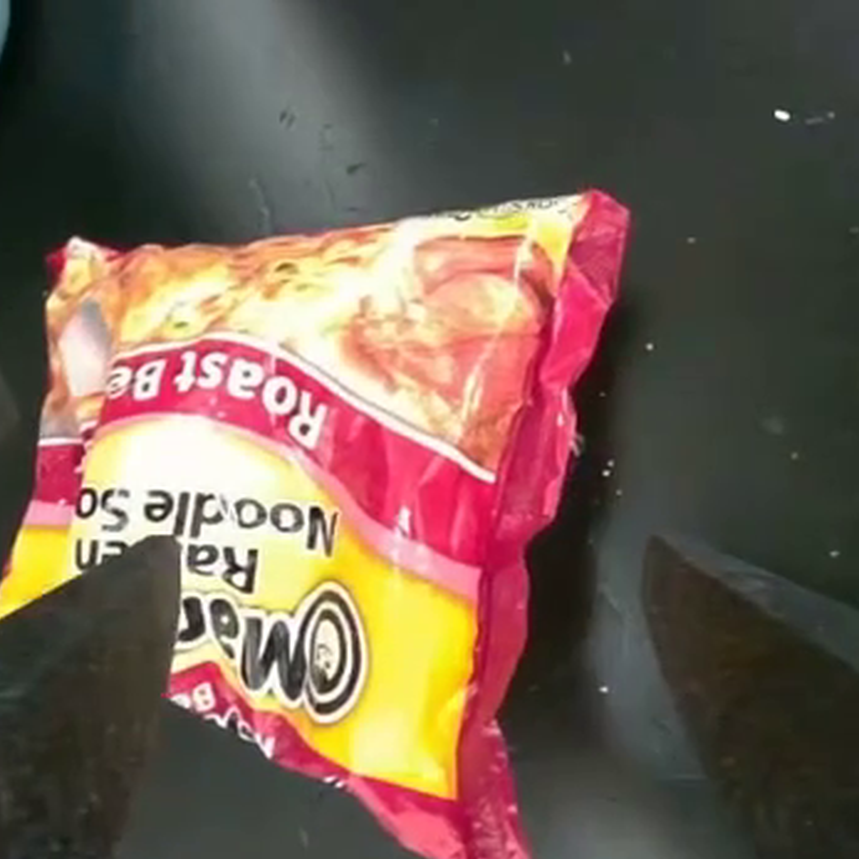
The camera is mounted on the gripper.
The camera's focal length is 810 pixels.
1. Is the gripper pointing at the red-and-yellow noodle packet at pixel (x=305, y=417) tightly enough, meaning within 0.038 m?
Yes
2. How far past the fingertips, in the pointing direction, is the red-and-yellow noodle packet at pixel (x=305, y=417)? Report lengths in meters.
Around 0.038 m
